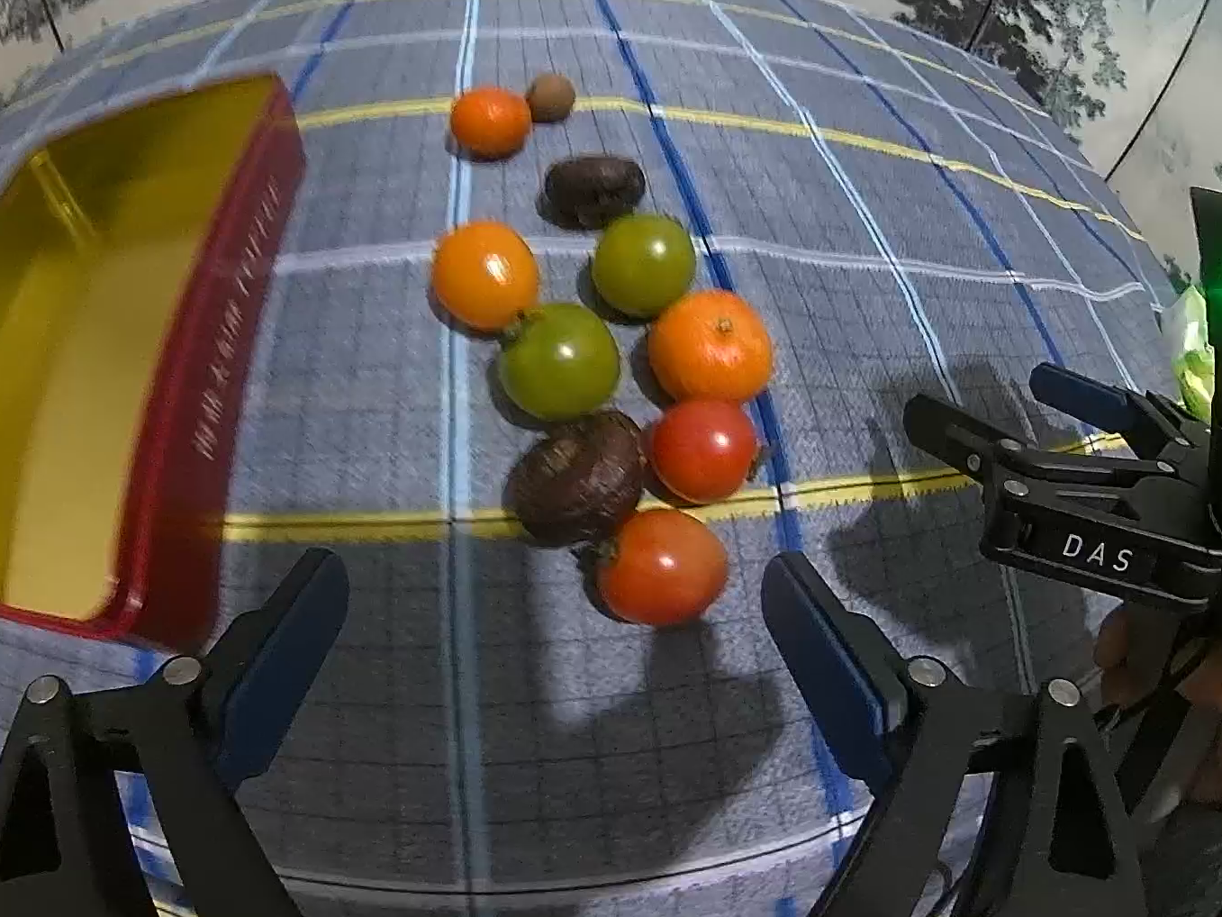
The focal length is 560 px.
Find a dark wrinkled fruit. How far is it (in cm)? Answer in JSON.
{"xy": [588, 189], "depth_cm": 19.9}
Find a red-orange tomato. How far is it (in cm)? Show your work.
Pixel: (703, 441)
Opposite edges: (693, 501), (710, 400)
Size in pixels = √((710 − 693)² + (501 − 400)²) = 102 px
True size ≈ 2.9 cm
Distance from the camera = focal length × true size / size in pixels = 560 × 2.9 / 102 = 15.9 cm
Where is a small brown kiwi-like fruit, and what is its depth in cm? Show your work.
Pixel: (578, 482)
Opposite edges: (508, 497), (644, 463)
Size in pixels = √((644 − 508)² + (497 − 463)²) = 140 px
True size ≈ 3.6 cm
Distance from the camera = focal length × true size / size in pixels = 560 × 3.6 / 140 = 14.4 cm
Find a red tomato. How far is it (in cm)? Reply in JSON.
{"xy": [664, 576], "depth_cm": 12.7}
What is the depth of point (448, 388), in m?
0.181
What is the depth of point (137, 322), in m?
0.186
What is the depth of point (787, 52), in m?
0.346
